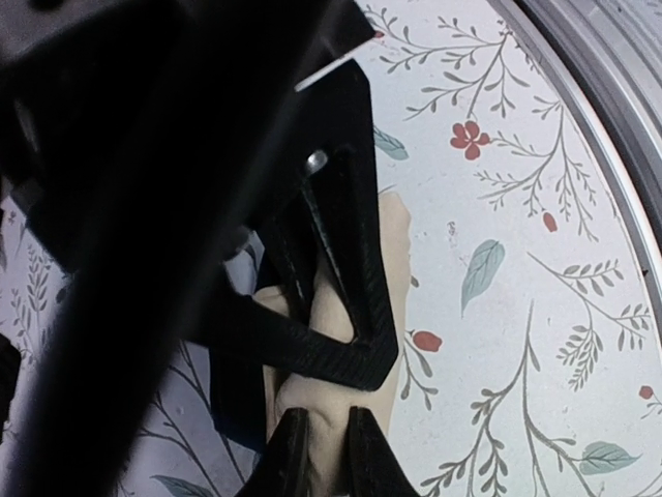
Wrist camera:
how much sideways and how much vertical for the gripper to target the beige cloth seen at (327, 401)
Left: 0.1 centimetres, up: 1.2 centimetres.

